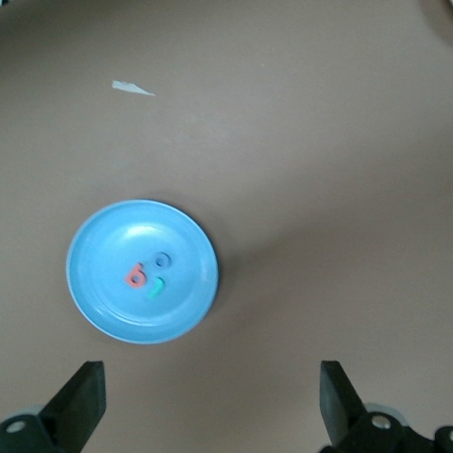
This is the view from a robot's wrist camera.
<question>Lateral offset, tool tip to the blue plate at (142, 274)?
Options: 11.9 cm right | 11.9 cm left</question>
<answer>11.9 cm left</answer>
